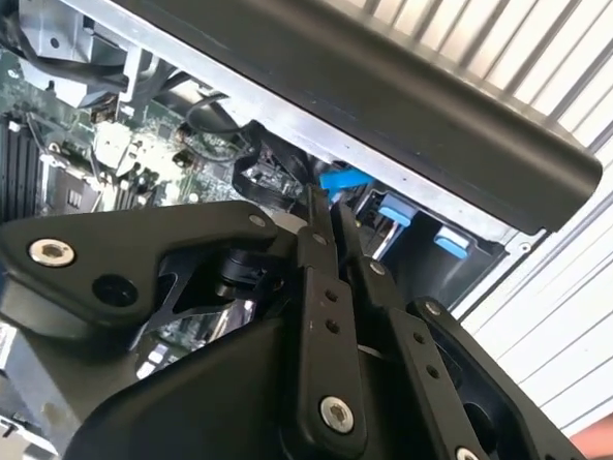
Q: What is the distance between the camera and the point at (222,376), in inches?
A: 2.8 in
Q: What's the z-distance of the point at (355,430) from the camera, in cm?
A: 6.4 cm
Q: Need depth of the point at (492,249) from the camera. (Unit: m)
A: 0.196 m
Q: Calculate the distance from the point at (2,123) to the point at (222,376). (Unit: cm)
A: 43.6 cm
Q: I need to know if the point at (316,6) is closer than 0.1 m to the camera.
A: no
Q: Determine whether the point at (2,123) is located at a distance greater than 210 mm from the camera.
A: yes
